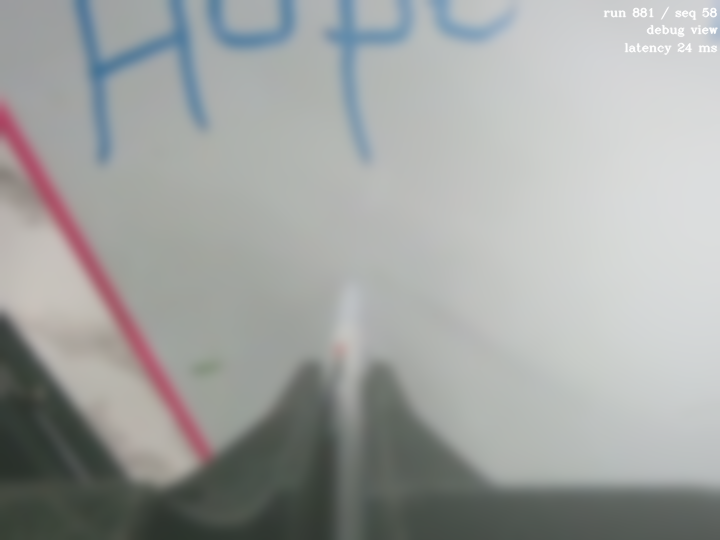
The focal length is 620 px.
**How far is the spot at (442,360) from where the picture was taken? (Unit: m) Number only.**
0.229

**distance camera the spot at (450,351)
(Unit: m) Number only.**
0.227

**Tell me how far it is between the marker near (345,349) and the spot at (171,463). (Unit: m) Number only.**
0.246

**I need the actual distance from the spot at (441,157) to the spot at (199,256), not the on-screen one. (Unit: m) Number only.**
0.090

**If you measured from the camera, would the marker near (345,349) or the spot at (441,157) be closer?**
marker near (345,349)

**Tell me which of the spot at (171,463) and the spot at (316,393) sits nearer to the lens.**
spot at (316,393)

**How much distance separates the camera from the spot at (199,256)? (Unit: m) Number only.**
0.219

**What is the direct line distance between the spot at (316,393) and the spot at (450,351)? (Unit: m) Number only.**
0.117

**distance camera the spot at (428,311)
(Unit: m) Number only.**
0.220

